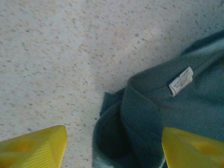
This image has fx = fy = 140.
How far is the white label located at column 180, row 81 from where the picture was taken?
I'd say 5.5 in.
